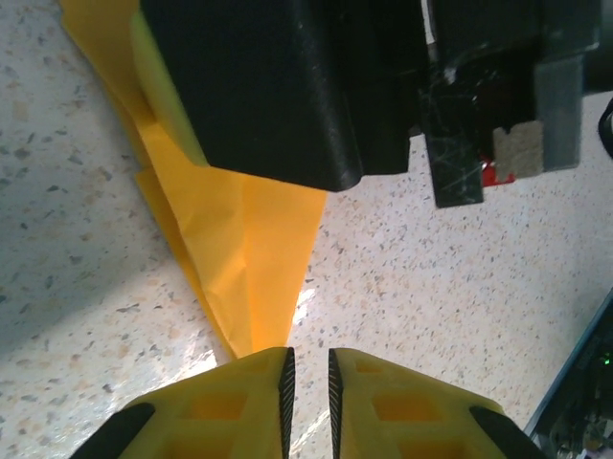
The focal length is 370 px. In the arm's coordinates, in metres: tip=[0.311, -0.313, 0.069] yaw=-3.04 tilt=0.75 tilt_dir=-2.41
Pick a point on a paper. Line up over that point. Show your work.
Paper: at (251, 251)
Where the gripper would land: (223, 314)
Offset right in the image ≈ 0.013 m
Offset up in the image ≈ 0.022 m
Image right, in the arm's axes = (cos(yaw), sin(yaw)) = (cos(-3.04), sin(-3.04)) = (-0.995, -0.101)
Image up, in the arm's axes = (-sin(yaw), cos(yaw)) = (0.101, -0.995)
Move = offset right · image right + offset up · image up = 0.013 · (-0.995, -0.101) + 0.022 · (0.101, -0.995) = (-0.011, -0.023) m
Goal = tip + move = (0.311, -0.313) + (-0.011, -0.023) = (0.300, -0.336) m
Length of the move = √((-0.011)² + (-0.023)²) = 0.025 m
Lined up to begin with (within 0.02 m)? 0.025 ≥ 0.02, so no
